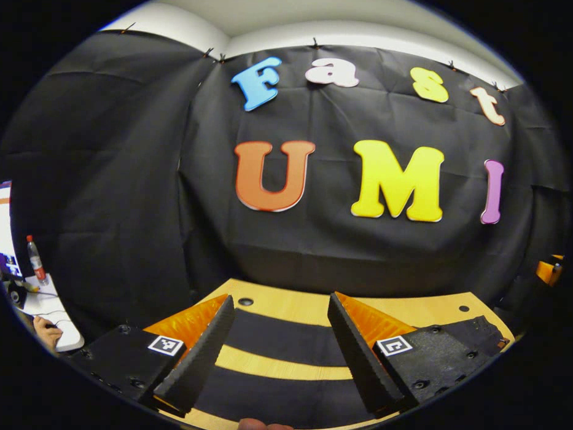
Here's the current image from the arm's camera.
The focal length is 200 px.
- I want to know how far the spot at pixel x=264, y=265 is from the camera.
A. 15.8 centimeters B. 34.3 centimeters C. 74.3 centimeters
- C.
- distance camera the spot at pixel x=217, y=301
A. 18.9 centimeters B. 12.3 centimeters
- B.
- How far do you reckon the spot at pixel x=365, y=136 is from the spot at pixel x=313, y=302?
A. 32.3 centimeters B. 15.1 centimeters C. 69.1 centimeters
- C.
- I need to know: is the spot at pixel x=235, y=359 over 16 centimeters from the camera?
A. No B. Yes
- B.
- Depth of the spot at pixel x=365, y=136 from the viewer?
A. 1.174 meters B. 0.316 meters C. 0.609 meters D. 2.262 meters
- C.
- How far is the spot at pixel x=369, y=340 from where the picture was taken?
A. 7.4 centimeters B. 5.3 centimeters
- A.
